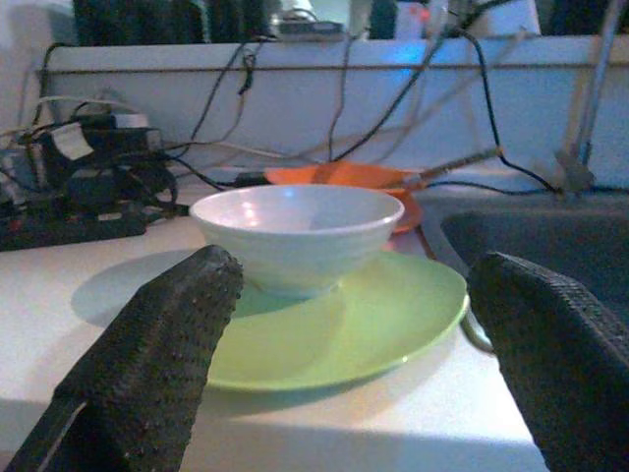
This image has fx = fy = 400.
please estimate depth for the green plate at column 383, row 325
Maybe 28 cm.
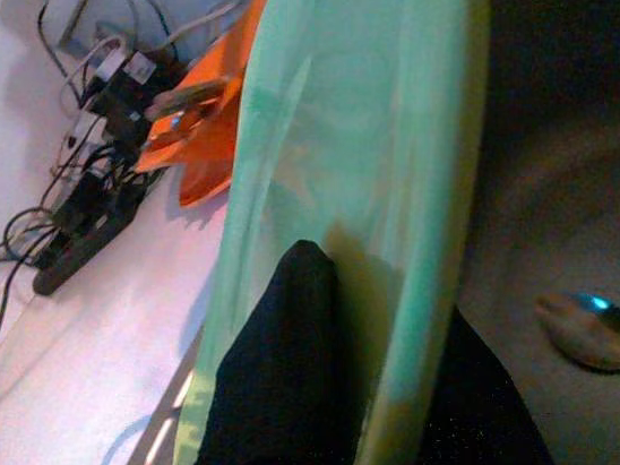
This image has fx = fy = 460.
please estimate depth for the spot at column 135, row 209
Maybe 59 cm.
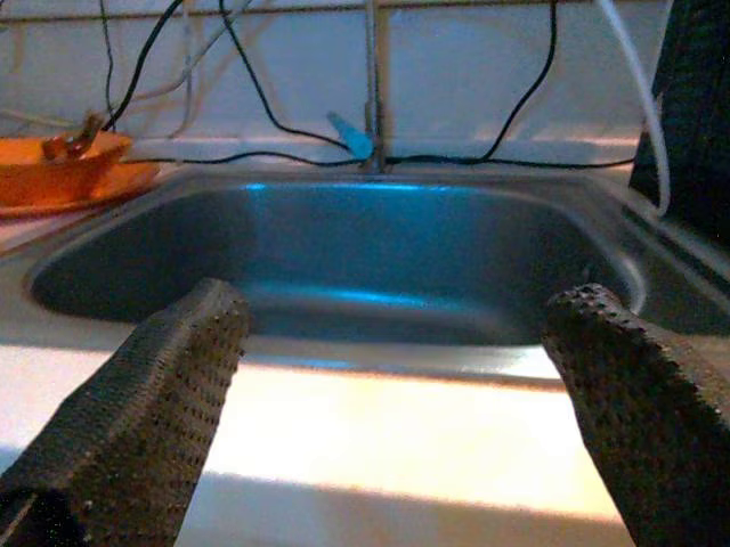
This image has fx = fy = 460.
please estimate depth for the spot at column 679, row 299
Maybe 29 cm.
